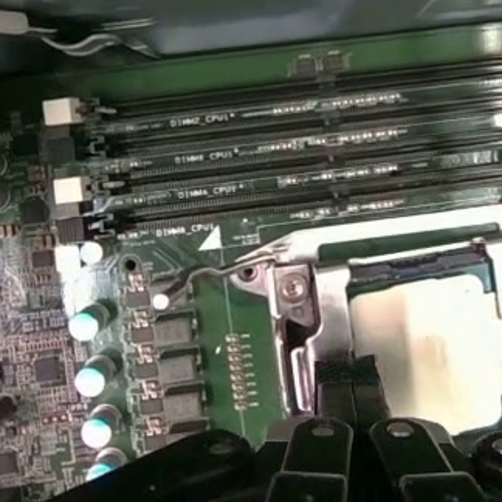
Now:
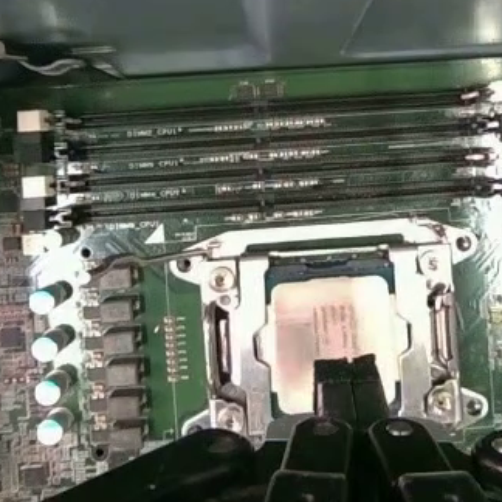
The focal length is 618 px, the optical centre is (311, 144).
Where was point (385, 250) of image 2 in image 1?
[480, 243]
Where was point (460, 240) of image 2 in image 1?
out of view
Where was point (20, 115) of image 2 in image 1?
[47, 105]
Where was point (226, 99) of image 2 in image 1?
[285, 76]
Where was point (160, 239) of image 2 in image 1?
[216, 244]
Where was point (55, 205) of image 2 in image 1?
[91, 211]
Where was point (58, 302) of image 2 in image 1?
[102, 326]
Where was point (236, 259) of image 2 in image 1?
[308, 263]
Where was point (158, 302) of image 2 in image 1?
[219, 319]
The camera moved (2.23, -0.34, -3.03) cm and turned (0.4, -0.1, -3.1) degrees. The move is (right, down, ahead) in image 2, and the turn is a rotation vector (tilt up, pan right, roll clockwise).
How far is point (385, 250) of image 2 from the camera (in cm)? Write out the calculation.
Match in image 1: (480, 243)
Lens distortion: small
Without the rotation = (480, 243) rotated by (-0.4, 0.1, 3.1) degrees = (476, 257)
Shift in x = 476 - 385 = 91 px
Pixels from centre = 476 - 311 = 165 px
Depth = (focal length * move right - pixels from centre * move ahead) / shift = (618 * 2.23 - 165 * (-3.03)) / 91 = (1378.14 - (-499.95)) / 91 = 1878.09 / 91 = 20.6 cm
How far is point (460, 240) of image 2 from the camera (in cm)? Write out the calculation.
Match in image 1: out of view, so can't triangulate
Depth: about 21.0 cm
